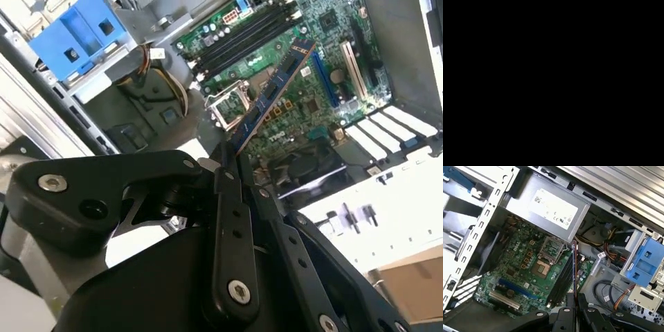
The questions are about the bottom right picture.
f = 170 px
depth to the blue drive bracket near (647, 260) - 29.2 cm
width across the blue drive bracket near (647, 260) - 4.6 cm
max dimension of the blue drive bracket near (647, 260) - 8.2 cm
